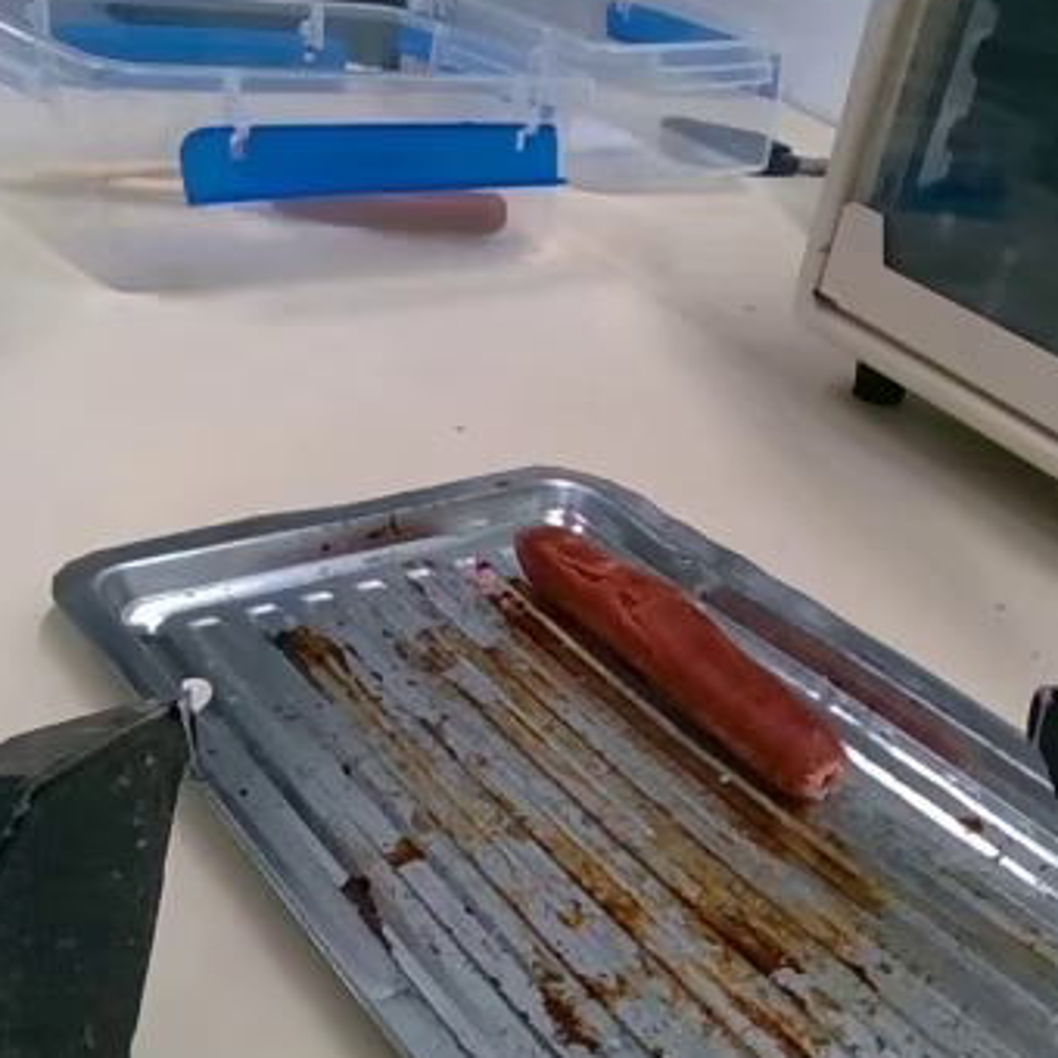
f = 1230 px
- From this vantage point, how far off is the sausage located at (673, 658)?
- 25.4 centimeters
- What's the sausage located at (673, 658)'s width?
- 2.1 centimeters
